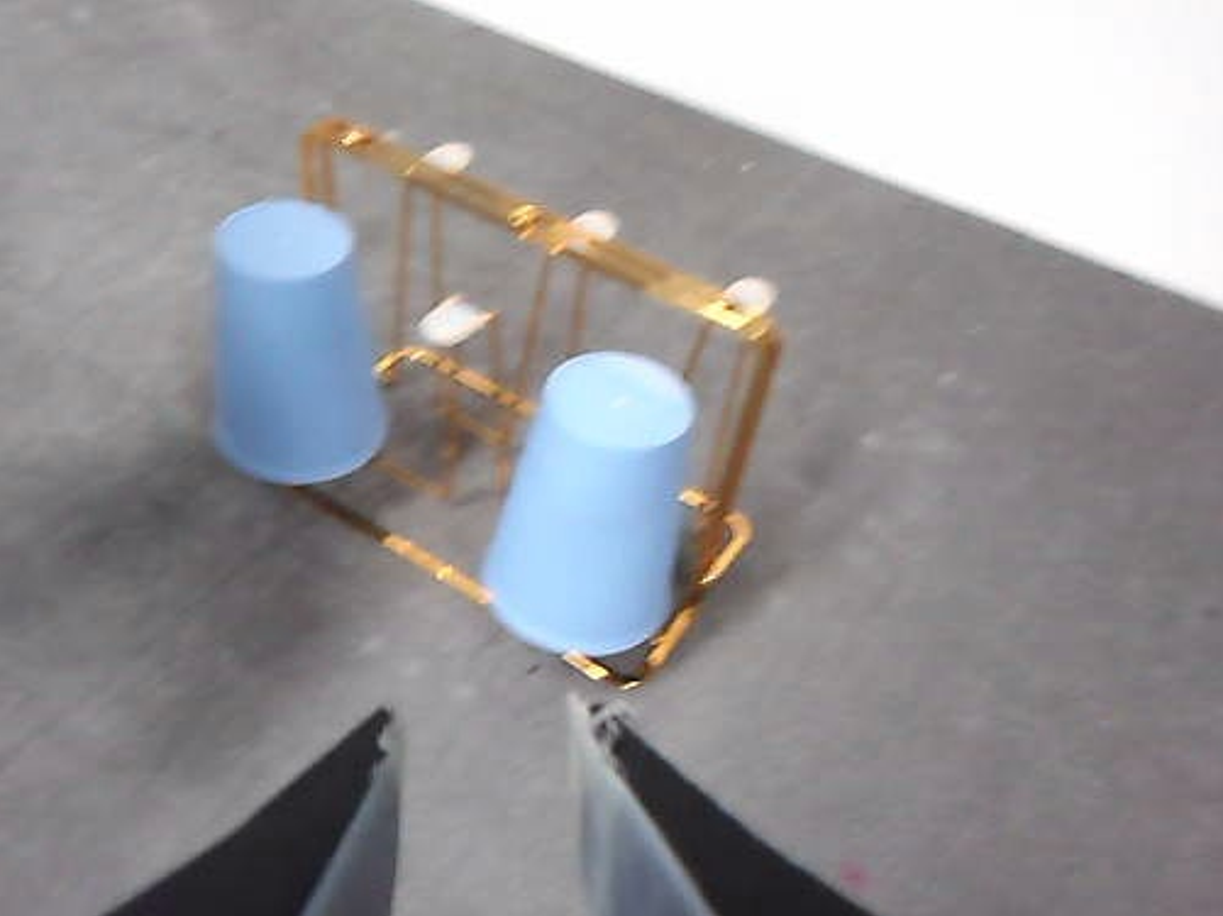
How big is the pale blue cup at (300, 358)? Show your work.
Physical size ~ 12.3 cm
Endpoints: (300, 201), (300, 482)
Size in pixels = 482 - 201 = 281 px
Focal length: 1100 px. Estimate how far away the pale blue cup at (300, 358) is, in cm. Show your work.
Distance from the camera = focal length * physical size / size in pixels = 1100 * 12.3 / 281 = 48.1 cm
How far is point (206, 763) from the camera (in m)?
0.456
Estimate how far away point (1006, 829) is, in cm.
46.4
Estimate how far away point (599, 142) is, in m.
0.797
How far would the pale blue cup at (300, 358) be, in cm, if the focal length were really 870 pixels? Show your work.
Distance from the camera = focal length * physical size / size in pixels = 870 * 12.3 / 281 = 38.1 cm
